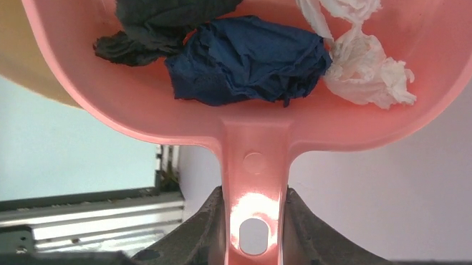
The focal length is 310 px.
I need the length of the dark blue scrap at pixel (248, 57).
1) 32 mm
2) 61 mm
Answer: 2
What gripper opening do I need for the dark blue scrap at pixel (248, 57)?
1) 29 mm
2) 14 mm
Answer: 1
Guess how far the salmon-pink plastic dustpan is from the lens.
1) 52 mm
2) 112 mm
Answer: 2
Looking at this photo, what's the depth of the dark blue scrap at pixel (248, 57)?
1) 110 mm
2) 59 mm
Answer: 1
